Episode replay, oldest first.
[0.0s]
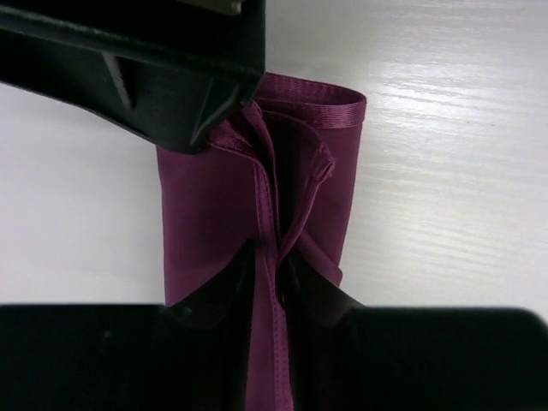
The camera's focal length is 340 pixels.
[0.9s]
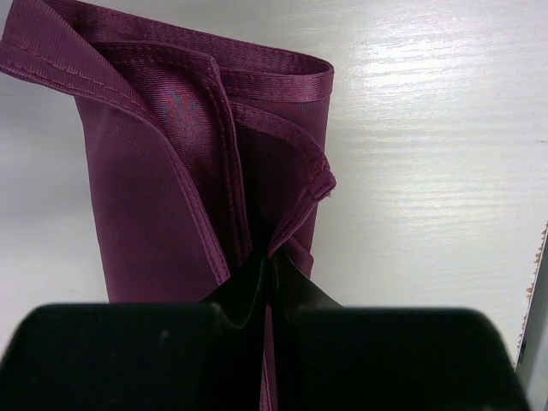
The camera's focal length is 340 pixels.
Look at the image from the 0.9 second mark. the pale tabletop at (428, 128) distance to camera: 130 mm
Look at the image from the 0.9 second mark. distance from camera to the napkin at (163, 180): 127 mm
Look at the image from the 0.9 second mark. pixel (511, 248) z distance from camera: 146 mm
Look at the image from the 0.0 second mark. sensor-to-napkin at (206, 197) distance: 143 mm
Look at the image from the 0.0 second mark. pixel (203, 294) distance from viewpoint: 89 mm
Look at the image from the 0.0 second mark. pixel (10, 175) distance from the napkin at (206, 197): 120 mm
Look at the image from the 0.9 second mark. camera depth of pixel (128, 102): 110 mm
